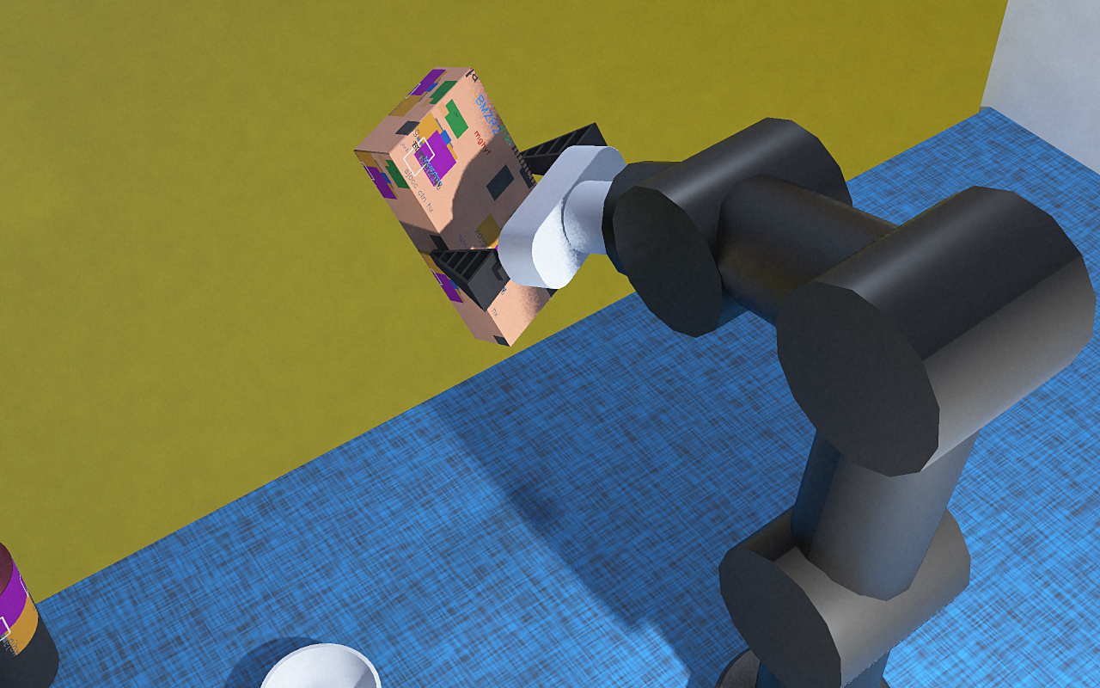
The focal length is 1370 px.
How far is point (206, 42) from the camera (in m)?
2.765
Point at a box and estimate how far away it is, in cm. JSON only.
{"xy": [455, 187], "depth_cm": 91.4}
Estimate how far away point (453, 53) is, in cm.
273.1
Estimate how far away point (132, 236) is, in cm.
235.2
